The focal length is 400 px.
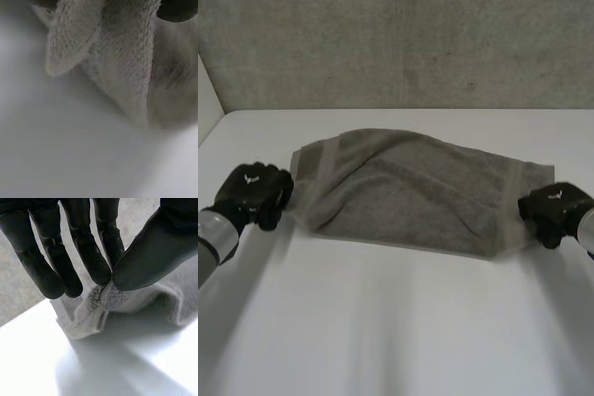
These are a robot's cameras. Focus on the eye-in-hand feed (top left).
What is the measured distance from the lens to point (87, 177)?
15.9 cm

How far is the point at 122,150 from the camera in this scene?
171 mm

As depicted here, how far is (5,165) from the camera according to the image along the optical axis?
14.9cm

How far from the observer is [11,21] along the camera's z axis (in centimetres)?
18.2

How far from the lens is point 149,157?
175 mm

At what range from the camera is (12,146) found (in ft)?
0.504

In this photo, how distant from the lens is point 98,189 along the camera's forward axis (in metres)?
0.159

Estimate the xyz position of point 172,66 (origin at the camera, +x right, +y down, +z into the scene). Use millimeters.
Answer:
(39, -17, 208)

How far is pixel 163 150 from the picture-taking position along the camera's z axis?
0.589ft

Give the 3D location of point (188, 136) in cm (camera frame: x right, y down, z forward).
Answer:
(4.2, 1.7, 18.9)

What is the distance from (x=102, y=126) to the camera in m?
0.173
